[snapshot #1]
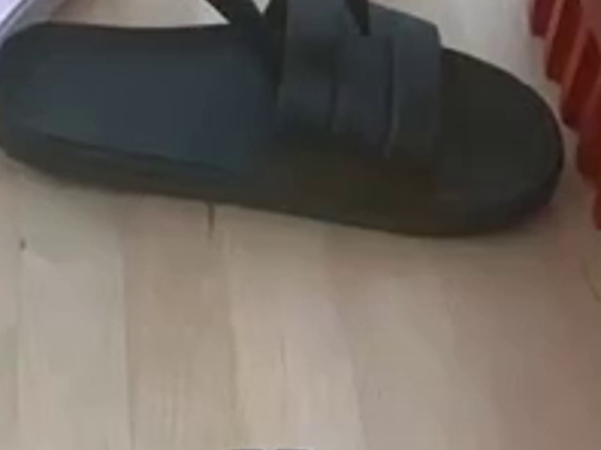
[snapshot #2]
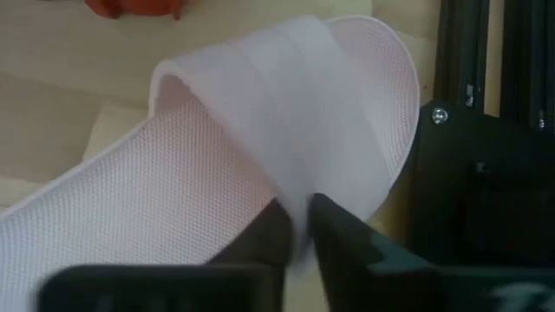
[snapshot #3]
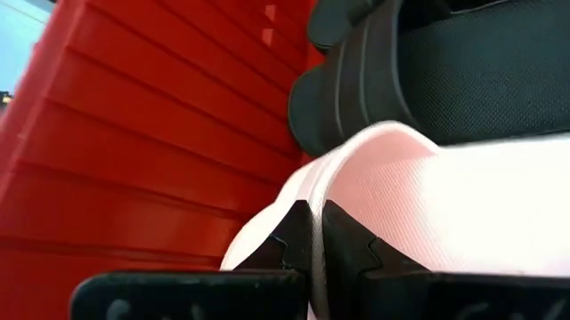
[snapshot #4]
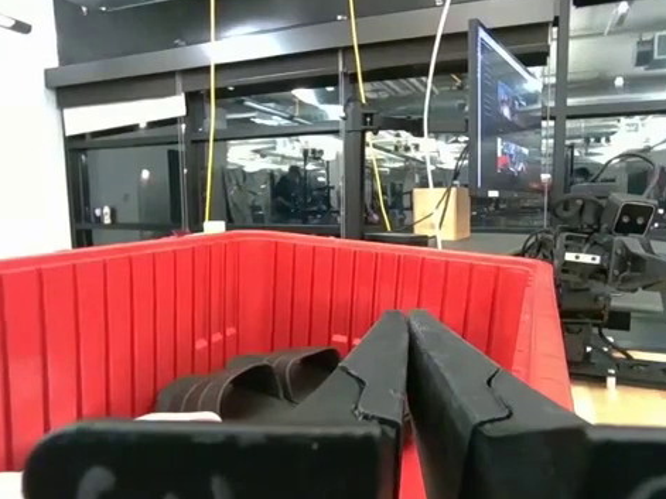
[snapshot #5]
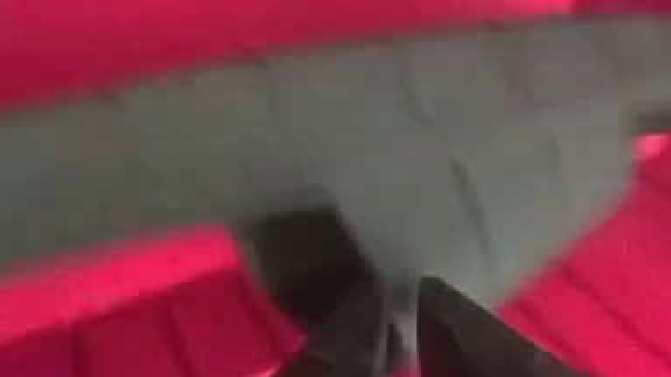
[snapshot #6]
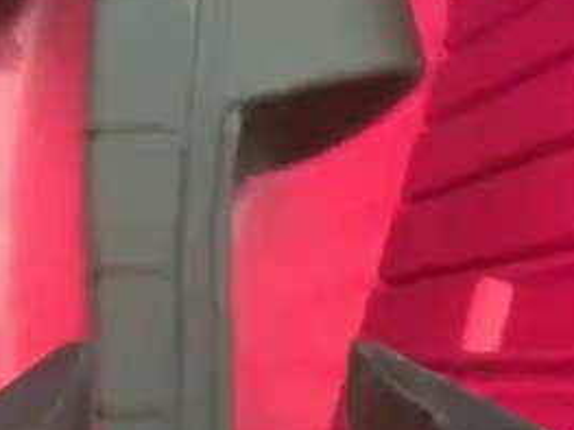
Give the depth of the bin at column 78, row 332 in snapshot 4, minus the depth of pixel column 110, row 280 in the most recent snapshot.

12 inches

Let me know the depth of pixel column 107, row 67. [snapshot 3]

6 inches

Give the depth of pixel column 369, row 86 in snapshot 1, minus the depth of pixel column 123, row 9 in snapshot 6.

12 inches

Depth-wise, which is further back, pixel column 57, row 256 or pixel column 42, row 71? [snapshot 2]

Pixel column 42, row 71

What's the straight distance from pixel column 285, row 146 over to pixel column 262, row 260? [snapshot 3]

8 inches

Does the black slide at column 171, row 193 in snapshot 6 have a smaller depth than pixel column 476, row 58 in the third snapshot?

Yes

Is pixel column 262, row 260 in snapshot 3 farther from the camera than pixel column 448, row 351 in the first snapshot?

No

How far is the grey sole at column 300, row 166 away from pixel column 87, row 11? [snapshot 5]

3 inches

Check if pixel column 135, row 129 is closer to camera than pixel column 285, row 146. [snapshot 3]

Yes

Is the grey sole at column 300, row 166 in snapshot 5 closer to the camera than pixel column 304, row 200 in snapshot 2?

No

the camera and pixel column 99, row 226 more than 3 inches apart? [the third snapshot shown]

Yes

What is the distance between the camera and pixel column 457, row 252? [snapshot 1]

18 inches

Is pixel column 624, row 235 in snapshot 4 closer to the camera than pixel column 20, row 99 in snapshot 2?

No

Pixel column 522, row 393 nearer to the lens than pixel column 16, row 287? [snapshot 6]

Yes

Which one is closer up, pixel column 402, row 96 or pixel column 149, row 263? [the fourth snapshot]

Pixel column 149, row 263

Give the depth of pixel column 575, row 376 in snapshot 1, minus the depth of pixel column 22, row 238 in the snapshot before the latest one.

12 inches

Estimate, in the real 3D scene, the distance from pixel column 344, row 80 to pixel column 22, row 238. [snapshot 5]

3 inches

